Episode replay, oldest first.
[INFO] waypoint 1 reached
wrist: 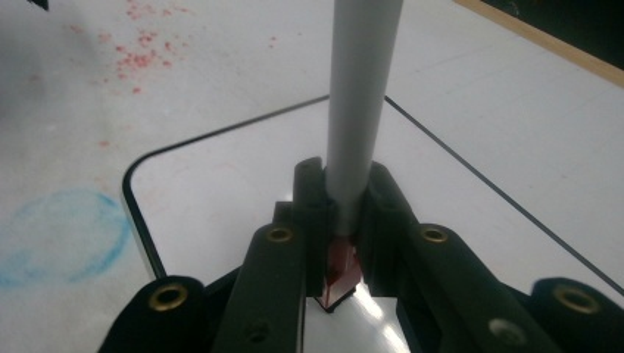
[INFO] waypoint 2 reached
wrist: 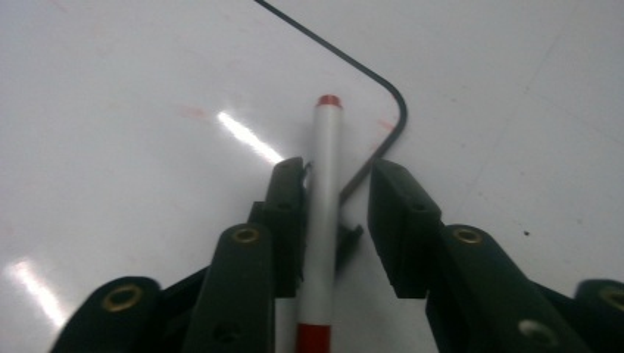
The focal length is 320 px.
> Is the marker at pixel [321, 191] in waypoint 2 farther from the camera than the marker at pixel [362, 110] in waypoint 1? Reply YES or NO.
YES
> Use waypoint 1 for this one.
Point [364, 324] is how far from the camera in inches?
4.5 inches
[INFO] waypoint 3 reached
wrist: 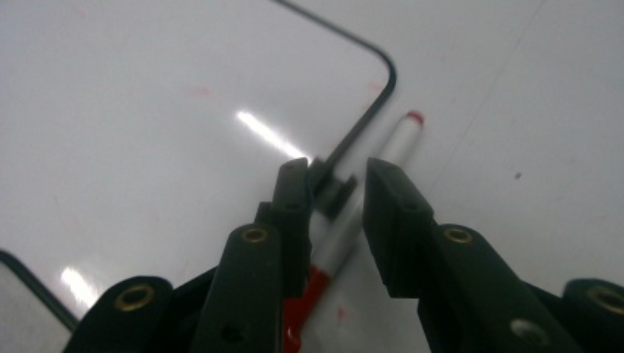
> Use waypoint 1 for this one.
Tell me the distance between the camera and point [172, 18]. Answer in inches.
9.9 inches
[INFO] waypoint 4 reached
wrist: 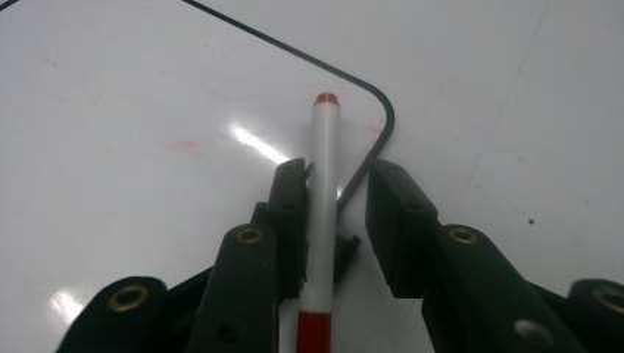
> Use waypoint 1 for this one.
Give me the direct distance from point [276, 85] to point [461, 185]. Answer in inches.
5.0 inches
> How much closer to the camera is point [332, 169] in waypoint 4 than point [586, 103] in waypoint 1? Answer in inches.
5.8 inches
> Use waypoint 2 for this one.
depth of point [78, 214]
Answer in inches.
4.1 inches
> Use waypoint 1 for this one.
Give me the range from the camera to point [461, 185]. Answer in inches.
6.6 inches
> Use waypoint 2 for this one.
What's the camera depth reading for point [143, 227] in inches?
4.1 inches
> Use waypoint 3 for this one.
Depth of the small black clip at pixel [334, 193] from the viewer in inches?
4.8 inches
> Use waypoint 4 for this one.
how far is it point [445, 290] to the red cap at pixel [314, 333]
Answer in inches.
1.5 inches
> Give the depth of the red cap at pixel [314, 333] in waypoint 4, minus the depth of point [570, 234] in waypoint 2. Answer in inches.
-1.8 inches
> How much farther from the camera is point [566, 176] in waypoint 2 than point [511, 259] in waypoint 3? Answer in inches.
0.9 inches
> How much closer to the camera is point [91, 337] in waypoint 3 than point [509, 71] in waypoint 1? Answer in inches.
8.4 inches
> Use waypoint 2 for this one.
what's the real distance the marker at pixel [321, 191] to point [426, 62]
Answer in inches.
4.1 inches
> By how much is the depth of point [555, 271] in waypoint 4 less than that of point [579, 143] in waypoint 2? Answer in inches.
1.4 inches
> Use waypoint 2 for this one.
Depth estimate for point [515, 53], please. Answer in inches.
6.7 inches
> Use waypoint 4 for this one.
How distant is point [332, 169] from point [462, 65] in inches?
4.1 inches
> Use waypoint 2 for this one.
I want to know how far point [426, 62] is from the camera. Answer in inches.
6.3 inches
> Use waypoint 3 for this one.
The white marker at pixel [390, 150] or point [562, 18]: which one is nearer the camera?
the white marker at pixel [390, 150]
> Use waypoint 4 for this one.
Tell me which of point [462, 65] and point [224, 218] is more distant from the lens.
point [462, 65]
